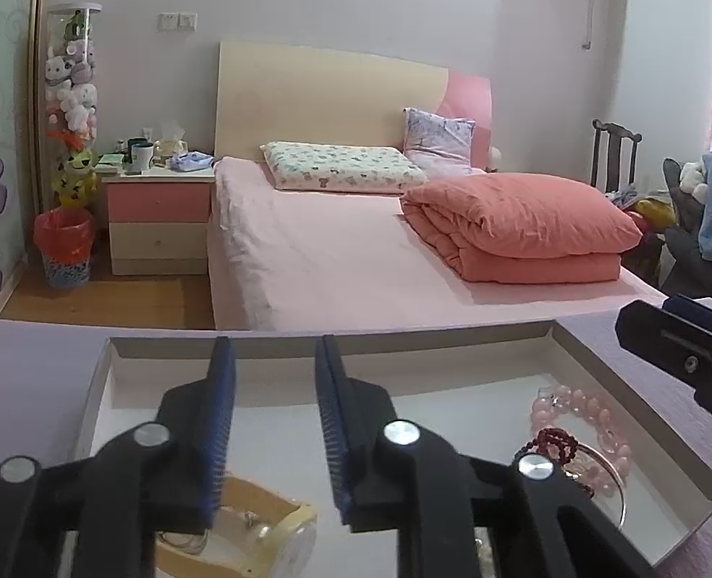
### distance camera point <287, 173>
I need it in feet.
About 5.3 ft.

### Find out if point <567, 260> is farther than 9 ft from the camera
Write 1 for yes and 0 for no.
0

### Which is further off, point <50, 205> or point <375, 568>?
Point <50, 205>.

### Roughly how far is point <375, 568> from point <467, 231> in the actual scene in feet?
About 3.7 ft.

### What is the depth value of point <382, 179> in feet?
About 5.7 ft.

